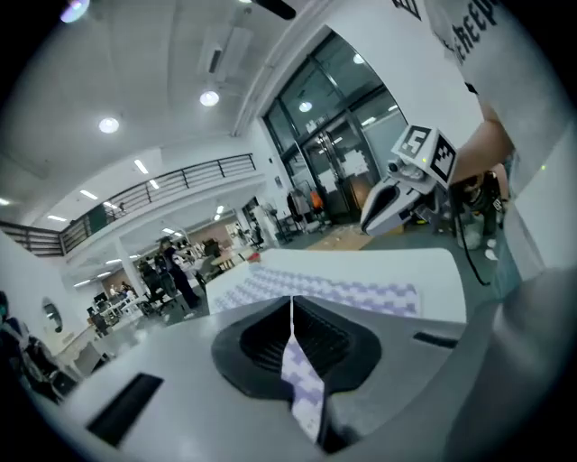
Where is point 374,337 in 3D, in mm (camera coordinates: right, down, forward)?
(39, 50, 49)

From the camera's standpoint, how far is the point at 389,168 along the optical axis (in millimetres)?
195

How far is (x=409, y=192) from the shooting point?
163 millimetres

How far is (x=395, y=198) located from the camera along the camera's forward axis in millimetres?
185

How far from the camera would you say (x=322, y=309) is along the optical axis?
83 millimetres

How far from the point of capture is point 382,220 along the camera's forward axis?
0.195 metres

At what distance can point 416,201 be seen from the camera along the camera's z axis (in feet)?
0.518

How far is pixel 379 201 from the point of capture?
0.737 feet

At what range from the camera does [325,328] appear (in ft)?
0.227

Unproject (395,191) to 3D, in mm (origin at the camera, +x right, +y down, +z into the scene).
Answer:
(178, -69, 196)

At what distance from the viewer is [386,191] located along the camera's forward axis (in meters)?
0.214

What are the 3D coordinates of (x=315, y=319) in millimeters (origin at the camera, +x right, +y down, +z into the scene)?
(16, 55, 77)
